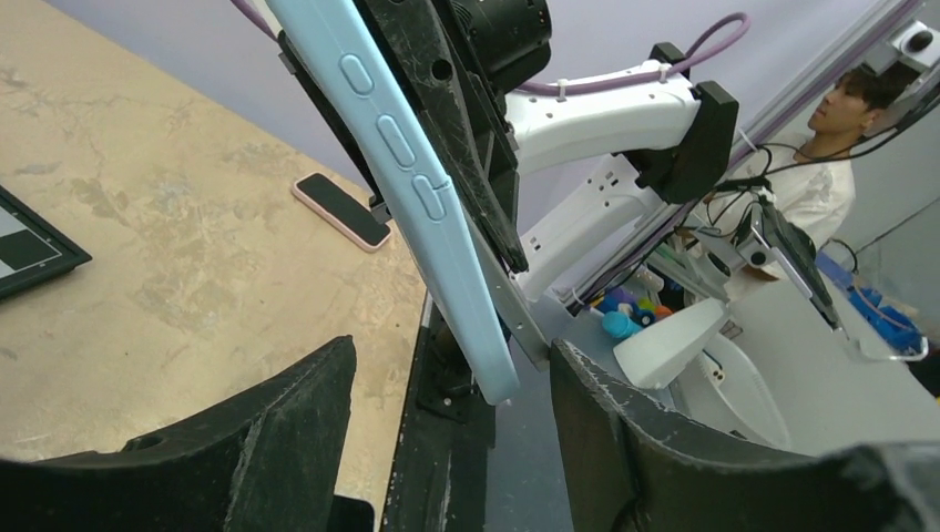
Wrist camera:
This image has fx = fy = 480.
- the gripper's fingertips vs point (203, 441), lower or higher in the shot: Higher
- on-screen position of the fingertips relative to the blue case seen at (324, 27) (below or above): Below
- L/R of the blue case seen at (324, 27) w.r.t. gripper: Left
